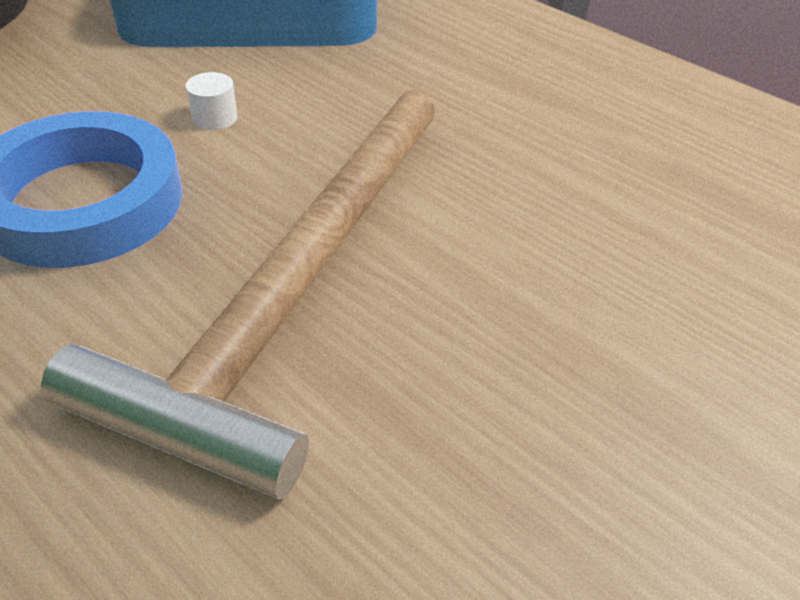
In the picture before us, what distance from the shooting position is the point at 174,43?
1.804 ft

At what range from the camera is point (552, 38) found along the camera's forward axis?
583 millimetres

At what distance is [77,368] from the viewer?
309 millimetres

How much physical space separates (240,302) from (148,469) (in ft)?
0.265

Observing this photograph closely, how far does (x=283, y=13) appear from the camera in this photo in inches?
21.30

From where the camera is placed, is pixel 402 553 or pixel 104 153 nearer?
pixel 402 553

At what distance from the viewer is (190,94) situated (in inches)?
18.35

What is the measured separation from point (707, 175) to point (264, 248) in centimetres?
27.2

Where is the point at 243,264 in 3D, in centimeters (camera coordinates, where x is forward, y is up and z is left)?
(39.4, 1.8, 8.1)

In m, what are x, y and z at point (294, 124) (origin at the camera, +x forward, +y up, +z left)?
(0.487, 0.113, 0.068)

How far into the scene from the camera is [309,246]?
37.0 cm

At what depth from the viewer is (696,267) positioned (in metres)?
0.405

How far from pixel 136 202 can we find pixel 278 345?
4.35 inches

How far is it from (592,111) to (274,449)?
0.340 meters

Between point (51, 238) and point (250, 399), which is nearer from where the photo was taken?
point (250, 399)

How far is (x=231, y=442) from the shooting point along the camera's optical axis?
28.9 centimetres

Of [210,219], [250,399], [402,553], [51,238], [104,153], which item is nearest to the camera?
[402,553]

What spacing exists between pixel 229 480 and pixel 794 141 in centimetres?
41.6

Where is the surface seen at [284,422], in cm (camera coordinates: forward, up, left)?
(32.6, -5.3, 5.0)

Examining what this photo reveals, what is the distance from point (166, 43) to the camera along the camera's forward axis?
1.803ft

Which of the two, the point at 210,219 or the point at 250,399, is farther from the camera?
the point at 210,219

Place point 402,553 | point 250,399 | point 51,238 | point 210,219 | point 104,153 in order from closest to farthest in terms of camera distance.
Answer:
point 402,553
point 250,399
point 51,238
point 210,219
point 104,153

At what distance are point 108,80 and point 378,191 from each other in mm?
226
